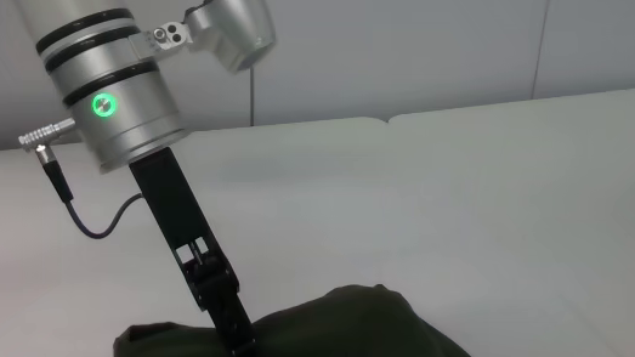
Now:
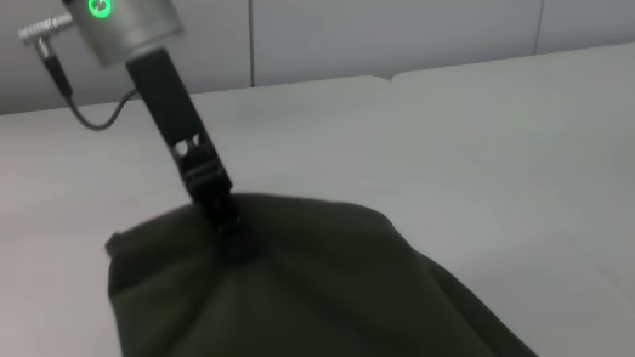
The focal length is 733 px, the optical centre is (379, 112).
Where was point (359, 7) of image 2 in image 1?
[359, 50]
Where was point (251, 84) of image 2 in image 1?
[251, 123]
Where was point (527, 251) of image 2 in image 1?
[517, 303]
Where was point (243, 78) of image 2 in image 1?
[242, 116]
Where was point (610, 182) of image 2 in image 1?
[602, 232]
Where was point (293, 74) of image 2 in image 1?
[292, 114]
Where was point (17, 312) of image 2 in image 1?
out of view
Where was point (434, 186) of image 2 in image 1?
[426, 233]
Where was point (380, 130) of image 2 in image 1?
[376, 173]
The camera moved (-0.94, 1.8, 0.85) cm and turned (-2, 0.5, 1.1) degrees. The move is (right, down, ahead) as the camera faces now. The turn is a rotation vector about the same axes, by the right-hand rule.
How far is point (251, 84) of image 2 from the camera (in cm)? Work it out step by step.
Match in image 1: (251, 123)
Lens distortion: small
With the camera's turn undone = (251, 123) rotated by (2, -0.5, -1.1) degrees = (244, 100)
Disparity in y = 100 − 84 = 16 px
Pixels from centre = 100 − 112 = -12 px
Depth = (focal length × move down − pixels from centre × move ahead) ÷ disparity = (733 × 1.8 − (-12) × 0.85) ÷ 16 = (1319.4 − (-10.2)) ÷ 16 = 1329.6 ÷ 16 = 83.1 cm
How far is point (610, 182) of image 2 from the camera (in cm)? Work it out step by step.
Match in image 1: (602, 232)
Lens distortion: small
With the camera's turn undone = (602, 232) rotated by (2, -0.5, -1.1) degrees = (596, 201)
Disparity in y = 201 − 182 = 19 px
Pixels from centre = 201 − 112 = 89 px
Depth = (focal length × move down − pixels from centre × move ahead) ÷ disparity = (733 × 1.8 − 89 × 0.85) ÷ 19 = (1319.4 − 75.65) ÷ 19 = 1243.75 ÷ 19 = 65.5 cm
